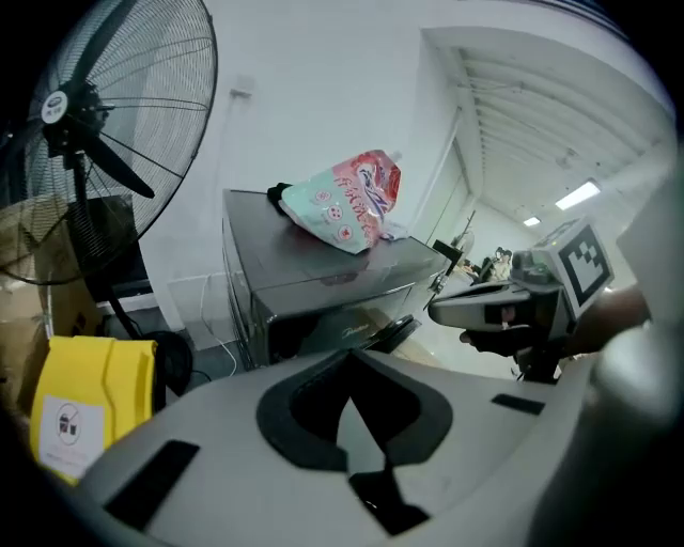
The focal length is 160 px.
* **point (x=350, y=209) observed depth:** 23.7 cm
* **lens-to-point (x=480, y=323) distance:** 12.6 cm
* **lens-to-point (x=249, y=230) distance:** 21.2 cm
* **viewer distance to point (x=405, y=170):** 123.7 cm
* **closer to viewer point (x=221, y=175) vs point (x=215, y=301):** Point (x=221, y=175)
